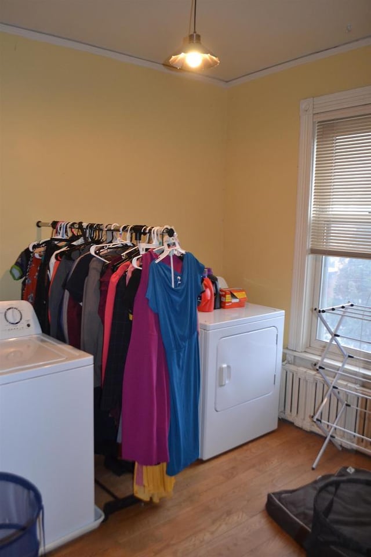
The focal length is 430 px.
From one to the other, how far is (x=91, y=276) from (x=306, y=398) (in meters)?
1.87

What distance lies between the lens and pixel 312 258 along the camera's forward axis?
10.2 feet

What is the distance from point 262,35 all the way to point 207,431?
2.48 metres

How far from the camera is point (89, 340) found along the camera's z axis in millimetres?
2184

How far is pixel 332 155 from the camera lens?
2.94 m

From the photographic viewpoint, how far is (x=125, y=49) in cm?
291

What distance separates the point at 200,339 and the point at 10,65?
6.68 feet

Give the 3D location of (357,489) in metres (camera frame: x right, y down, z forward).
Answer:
(0.90, 1.10, 2.22)

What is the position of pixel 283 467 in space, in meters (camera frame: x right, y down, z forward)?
(0.62, 1.19, 2.67)

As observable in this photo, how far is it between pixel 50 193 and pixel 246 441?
2.15m

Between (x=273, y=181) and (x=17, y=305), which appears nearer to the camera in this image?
(x=17, y=305)

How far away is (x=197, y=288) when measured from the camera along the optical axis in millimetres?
2170

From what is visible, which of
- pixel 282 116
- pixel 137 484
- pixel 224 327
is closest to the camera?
pixel 137 484

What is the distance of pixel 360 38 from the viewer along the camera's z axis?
104 inches

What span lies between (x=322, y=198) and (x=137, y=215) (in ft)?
4.45

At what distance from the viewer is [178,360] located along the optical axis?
2133 millimetres

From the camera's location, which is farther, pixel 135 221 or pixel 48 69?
pixel 135 221

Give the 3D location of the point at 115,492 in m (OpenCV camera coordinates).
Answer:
(-0.40, 1.20, 2.40)

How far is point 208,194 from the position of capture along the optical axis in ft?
11.9

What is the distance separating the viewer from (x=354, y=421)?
112 inches

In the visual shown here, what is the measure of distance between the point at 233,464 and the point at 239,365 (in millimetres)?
616

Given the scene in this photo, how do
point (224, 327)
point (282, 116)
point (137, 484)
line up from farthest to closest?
point (282, 116)
point (224, 327)
point (137, 484)

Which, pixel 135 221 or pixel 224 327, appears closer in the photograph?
pixel 224 327
